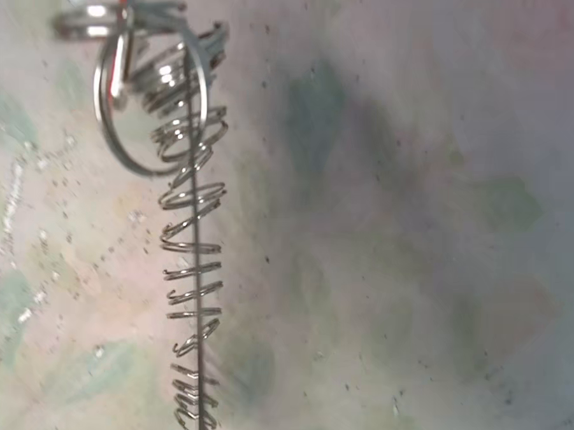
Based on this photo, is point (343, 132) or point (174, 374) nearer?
point (174, 374)

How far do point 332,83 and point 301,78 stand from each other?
0.052 feet

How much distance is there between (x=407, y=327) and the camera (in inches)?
10.23

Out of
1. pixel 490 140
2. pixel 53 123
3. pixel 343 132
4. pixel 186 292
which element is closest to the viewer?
pixel 53 123

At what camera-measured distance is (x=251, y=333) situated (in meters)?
0.231

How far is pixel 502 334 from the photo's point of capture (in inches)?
10.99

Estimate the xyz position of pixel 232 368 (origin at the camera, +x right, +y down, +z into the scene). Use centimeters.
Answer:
(-3.0, 8.0, 22.8)

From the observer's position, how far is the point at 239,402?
0.758ft

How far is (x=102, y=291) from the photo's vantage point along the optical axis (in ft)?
0.669

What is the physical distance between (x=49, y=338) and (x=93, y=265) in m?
0.043

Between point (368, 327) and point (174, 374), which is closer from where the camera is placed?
point (174, 374)

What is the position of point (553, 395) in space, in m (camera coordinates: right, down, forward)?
(0.160, 0.107, 0.294)

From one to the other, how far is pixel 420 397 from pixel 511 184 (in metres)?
0.122

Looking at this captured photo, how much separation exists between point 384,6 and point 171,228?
0.480 feet

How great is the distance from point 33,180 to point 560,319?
306 millimetres

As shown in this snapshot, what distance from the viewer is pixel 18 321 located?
0.191 meters

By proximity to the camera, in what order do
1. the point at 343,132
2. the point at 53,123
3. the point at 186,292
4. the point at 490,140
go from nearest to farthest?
the point at 53,123 < the point at 186,292 < the point at 343,132 < the point at 490,140

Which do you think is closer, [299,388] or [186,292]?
[186,292]

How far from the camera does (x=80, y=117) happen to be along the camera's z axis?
197 mm

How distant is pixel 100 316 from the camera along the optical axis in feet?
0.670

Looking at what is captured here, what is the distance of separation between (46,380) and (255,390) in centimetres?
11.4

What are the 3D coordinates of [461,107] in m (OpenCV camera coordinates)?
(0.086, -0.049, 0.260)

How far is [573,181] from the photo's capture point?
0.935ft
